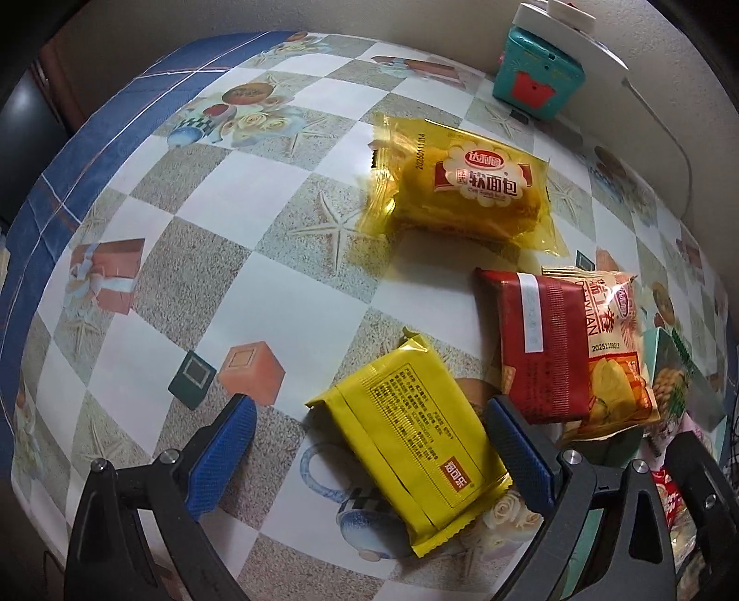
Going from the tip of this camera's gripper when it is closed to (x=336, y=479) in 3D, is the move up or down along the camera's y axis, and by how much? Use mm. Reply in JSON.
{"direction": "down", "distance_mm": 36}

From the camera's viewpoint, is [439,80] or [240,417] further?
[439,80]

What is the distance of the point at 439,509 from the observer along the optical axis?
92 millimetres

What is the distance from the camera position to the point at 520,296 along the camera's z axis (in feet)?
0.365

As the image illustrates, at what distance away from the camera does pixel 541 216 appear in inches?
4.71

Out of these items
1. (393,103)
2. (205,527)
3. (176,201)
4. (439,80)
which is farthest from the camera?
(439,80)

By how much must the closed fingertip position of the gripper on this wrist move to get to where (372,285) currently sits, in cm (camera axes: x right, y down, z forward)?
(0.2, -5.0, 0.5)

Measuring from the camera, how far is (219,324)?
0.407ft

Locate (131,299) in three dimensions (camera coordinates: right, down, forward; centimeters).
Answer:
(-13.7, -1.1, 12.2)

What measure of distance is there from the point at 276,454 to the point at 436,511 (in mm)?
72

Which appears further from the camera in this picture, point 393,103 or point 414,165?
point 393,103

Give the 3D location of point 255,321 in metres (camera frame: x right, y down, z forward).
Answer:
(-0.053, 0.002, 0.126)

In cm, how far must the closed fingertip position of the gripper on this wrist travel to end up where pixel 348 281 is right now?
5.3

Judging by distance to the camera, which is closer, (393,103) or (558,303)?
(558,303)

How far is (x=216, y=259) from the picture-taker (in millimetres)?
133

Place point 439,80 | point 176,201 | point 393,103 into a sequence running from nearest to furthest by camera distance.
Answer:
point 176,201
point 393,103
point 439,80

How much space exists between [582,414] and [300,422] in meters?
0.122

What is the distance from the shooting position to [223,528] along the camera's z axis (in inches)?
3.79

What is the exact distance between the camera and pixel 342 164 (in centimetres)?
15.7

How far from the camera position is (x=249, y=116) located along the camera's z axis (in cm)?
16.8

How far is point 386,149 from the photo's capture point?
12.8cm

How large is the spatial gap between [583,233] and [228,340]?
0.243 m

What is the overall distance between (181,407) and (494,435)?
0.465 feet

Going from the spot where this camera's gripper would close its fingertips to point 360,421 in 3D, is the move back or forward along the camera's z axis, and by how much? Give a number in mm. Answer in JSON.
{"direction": "back", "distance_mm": 29}

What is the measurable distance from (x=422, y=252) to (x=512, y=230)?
4.9 centimetres

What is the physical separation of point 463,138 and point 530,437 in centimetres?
13.3

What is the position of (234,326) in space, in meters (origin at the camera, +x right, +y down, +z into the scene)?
(-0.064, 0.004, 0.125)
